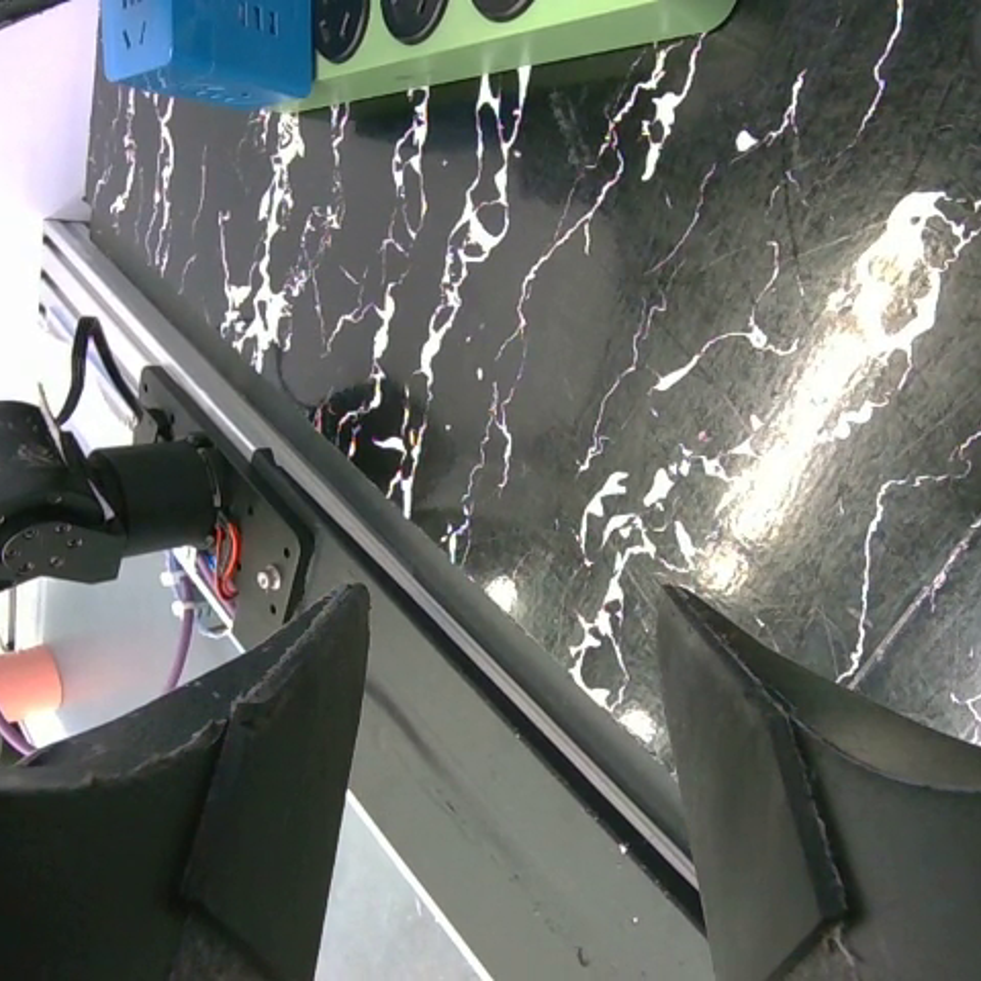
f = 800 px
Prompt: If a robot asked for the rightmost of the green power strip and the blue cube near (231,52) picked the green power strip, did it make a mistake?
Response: No

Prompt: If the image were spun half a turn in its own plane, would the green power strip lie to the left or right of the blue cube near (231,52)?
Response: Left

